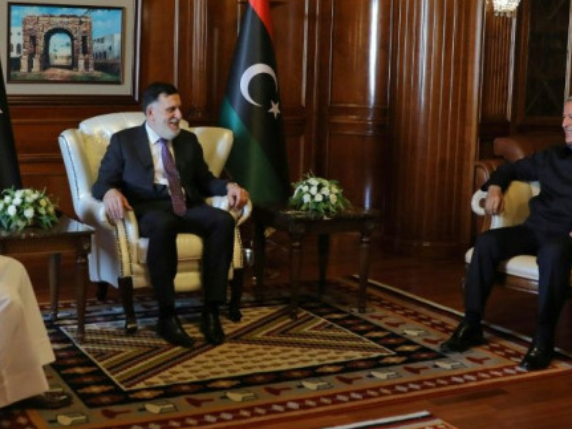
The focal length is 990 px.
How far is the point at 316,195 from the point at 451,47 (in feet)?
7.08

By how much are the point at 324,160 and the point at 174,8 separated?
1.66m

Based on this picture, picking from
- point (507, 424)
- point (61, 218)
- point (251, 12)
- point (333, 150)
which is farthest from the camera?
point (333, 150)

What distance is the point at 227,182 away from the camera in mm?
4959

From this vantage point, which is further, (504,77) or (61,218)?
(504,77)

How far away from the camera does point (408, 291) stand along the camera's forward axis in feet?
19.4

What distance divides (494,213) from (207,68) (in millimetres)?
2678

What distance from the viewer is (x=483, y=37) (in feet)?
22.1

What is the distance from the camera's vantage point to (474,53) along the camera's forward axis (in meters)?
6.78

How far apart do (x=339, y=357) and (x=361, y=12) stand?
3516 millimetres

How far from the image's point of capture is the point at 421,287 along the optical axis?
603 cm

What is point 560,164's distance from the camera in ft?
16.1

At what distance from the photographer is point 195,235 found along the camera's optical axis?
15.6 feet

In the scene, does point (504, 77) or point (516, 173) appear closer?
point (516, 173)

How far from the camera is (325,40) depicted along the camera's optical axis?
743 centimetres

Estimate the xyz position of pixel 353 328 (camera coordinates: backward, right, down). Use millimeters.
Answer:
(-5035, 338, 573)

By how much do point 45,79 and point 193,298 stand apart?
6.41ft

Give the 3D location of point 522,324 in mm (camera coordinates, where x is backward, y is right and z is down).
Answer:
(-5244, 1216, 568)

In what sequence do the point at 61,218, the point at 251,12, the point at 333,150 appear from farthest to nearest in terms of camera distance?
the point at 333,150 → the point at 251,12 → the point at 61,218

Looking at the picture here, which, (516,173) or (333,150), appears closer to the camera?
(516,173)

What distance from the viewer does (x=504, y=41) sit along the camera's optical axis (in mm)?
6825

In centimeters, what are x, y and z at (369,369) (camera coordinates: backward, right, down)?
(-440, 36, 68)

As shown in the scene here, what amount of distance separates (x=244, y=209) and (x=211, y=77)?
2281mm
